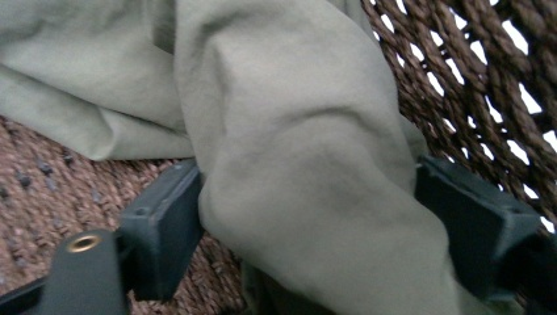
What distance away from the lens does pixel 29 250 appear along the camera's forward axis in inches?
5.02

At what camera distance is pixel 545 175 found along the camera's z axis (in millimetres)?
87

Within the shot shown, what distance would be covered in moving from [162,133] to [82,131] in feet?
0.142

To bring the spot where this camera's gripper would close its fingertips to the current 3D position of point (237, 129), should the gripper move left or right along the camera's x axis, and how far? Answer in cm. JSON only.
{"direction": "left", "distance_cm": 2.1}

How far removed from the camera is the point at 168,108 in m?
0.101

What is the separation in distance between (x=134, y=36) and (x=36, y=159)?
0.250 feet

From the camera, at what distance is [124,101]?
10.0 cm

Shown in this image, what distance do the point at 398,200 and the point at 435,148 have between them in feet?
0.138

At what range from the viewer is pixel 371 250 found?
6.9 cm

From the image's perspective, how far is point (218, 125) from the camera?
80mm

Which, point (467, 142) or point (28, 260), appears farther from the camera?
point (28, 260)

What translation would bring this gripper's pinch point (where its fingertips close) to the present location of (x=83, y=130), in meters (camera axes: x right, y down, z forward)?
(-0.094, -0.018, 0.009)

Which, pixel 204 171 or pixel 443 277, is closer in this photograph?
pixel 443 277

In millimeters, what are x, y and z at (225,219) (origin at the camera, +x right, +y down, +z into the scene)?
(-13, 15, 70)

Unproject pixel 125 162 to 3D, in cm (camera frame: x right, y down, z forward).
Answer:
(-7.1, 0.2, 13.3)

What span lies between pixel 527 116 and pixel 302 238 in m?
0.078

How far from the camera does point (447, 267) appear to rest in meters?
0.067

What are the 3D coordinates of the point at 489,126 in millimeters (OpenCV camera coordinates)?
(73, -10, 96)

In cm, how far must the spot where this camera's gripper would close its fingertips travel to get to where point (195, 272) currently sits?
7.2

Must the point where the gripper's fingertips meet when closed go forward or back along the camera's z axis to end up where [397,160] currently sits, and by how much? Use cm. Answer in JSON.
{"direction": "back", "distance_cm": 3.5}

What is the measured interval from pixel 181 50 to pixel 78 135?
0.079 meters

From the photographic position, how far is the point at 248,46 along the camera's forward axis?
7.2cm

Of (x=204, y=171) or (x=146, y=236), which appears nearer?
(x=146, y=236)

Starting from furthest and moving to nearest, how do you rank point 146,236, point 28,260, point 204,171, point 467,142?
1. point 28,260
2. point 467,142
3. point 204,171
4. point 146,236

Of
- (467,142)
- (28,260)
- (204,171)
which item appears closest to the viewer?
(204,171)

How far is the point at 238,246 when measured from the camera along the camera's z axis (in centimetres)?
7.1

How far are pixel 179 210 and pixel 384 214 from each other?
0.053 m
